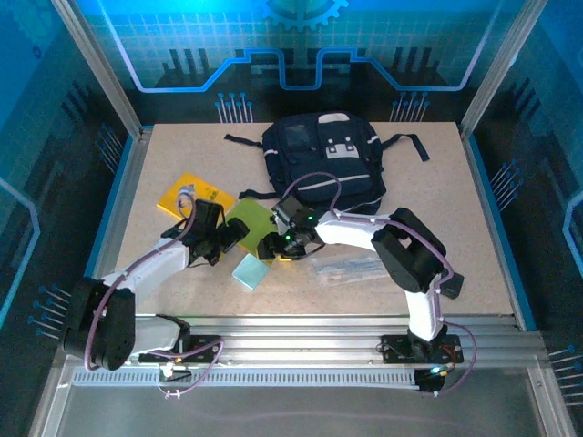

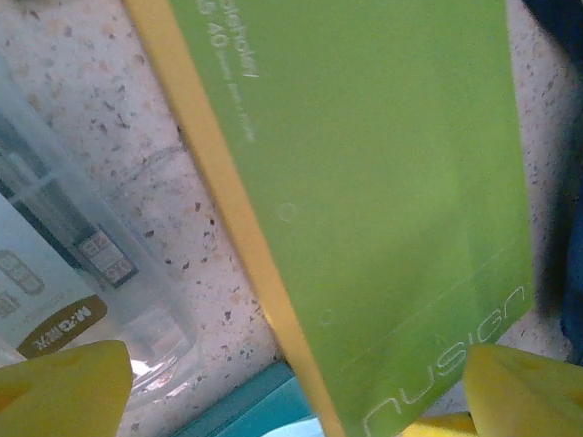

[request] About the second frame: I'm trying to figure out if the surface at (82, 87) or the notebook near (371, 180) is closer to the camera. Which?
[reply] I'd say the surface at (82, 87).
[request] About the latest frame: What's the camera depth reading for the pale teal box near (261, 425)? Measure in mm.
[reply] That's 139 mm.
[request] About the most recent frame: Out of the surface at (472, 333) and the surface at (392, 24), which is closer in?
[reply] Looks like the surface at (392, 24).
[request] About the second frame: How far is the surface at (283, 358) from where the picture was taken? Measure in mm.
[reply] About 154 mm from the camera.
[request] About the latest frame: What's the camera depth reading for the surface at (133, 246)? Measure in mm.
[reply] I'd estimate 114 mm.
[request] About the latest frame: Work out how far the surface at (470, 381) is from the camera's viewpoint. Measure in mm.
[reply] The surface at (470, 381) sits about 91 mm away.
